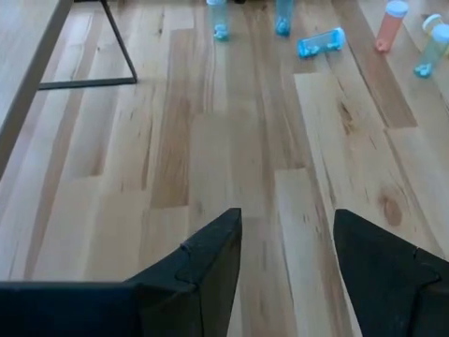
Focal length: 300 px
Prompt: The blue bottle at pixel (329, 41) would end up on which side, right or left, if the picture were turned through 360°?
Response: right

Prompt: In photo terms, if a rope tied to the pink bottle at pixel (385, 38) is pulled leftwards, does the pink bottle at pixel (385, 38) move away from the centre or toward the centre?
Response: toward the centre

